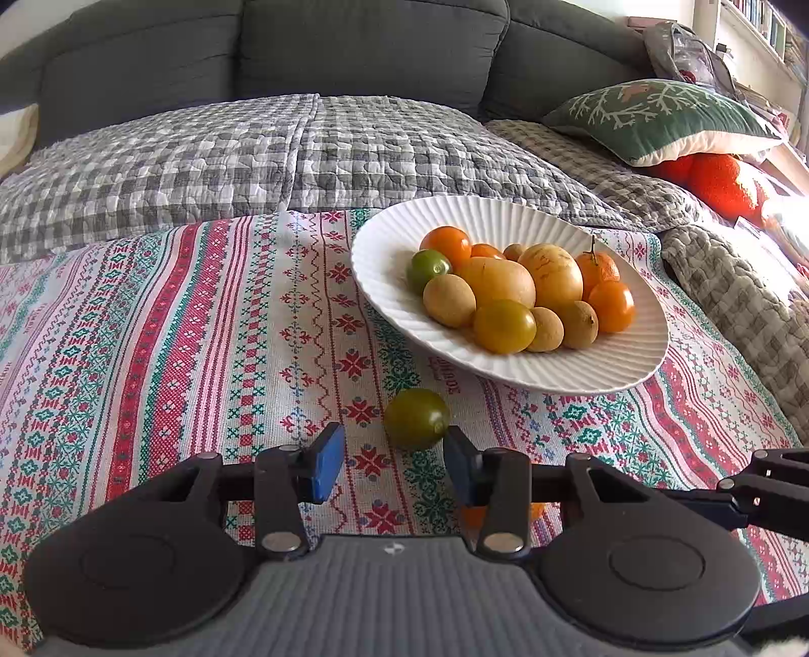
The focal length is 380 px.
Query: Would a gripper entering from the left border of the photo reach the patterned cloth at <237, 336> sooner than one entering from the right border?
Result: yes
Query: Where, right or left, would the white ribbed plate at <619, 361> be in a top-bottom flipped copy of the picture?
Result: right
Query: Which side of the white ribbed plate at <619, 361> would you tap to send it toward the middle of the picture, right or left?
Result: right
